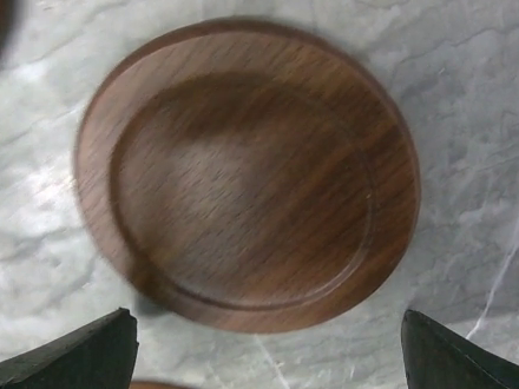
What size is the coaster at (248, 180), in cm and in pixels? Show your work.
True size ≈ 8.6 cm
Opposite edges: (84, 121), (412, 230)
Size in pixels = √((412 − 84)² + (230 − 121)²) = 346 px
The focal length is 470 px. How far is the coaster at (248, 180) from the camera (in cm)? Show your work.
Depth = focal length × true size ÷ size in pixels = 470 × 8.6 ÷ 346 = 11.7 cm
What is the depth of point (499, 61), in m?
0.103
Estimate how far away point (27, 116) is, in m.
0.116
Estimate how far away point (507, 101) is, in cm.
10.8
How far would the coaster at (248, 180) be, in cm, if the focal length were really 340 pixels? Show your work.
Depth = focal length × true size ÷ size in pixels = 340 × 8.6 ÷ 346 = 8.5 cm
